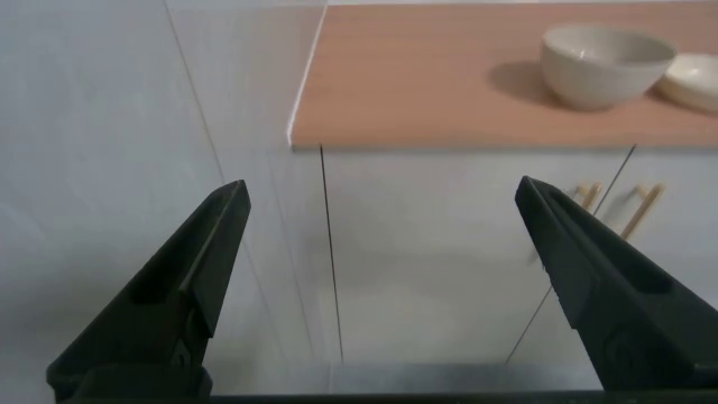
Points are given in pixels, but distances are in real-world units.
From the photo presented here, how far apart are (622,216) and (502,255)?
0.174 metres

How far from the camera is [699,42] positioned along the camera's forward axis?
698 millimetres

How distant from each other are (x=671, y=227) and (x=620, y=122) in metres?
0.210

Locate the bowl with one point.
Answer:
[607, 65]

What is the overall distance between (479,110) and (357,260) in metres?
0.296

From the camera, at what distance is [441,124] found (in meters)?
0.447

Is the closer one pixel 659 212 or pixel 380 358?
pixel 659 212

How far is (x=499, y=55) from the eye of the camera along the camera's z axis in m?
0.641

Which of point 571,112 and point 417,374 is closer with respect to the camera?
point 571,112

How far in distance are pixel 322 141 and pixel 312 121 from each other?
0.127 ft

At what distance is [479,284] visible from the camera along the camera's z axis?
646 millimetres

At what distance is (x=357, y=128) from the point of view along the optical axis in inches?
17.29

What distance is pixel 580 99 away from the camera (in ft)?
1.518

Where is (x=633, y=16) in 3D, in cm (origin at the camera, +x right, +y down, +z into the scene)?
(61.2, -42.8, 80.5)

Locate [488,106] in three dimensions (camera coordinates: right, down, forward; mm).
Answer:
(174, -136, 488)

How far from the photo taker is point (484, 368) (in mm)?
930

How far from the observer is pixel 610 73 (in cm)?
41.2

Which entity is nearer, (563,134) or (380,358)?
(563,134)
